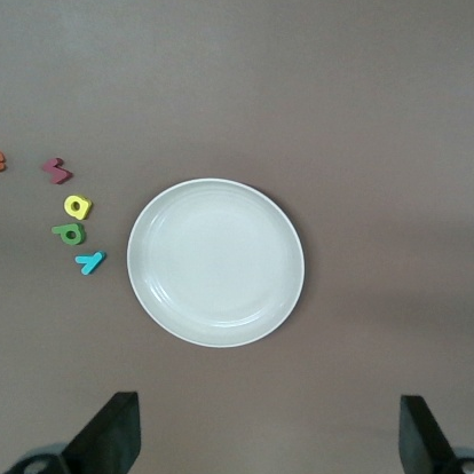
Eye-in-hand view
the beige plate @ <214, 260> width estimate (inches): 8.0
